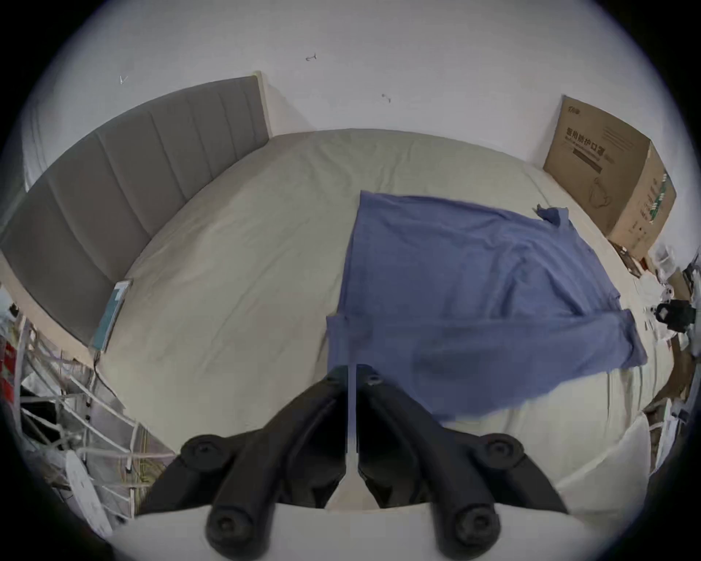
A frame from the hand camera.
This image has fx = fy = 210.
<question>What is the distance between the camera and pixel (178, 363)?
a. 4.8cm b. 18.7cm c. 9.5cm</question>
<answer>b. 18.7cm</answer>
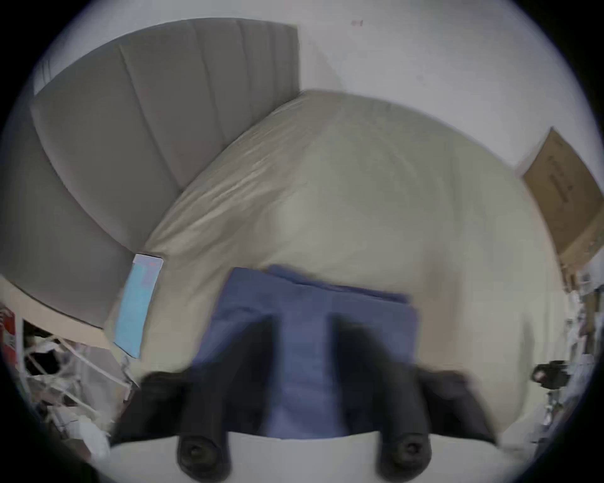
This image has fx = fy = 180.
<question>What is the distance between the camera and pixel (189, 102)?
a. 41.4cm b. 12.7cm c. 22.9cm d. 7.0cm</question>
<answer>c. 22.9cm</answer>
